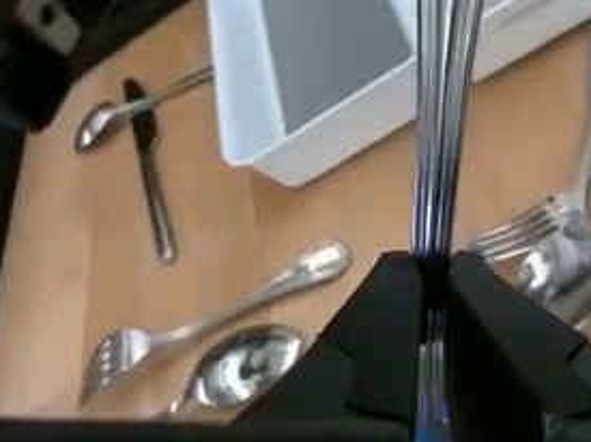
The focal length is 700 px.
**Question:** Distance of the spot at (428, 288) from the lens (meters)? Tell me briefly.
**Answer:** The spot at (428, 288) sits 0.097m from the camera.

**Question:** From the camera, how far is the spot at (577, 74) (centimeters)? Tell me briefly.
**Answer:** The camera is separated from the spot at (577, 74) by 33.5cm.

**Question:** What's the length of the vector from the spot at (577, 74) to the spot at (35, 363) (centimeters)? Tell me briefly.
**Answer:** The segment joining the spot at (577, 74) and the spot at (35, 363) has a length of 38.1cm.

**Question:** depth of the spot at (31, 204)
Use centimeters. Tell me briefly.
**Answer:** The spot at (31, 204) has a depth from the camera of 60.0cm.

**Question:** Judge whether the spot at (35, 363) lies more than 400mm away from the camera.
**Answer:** Yes

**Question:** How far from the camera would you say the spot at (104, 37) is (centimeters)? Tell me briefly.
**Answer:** The estimated depth of the spot at (104, 37) from the camera is 66.9cm.

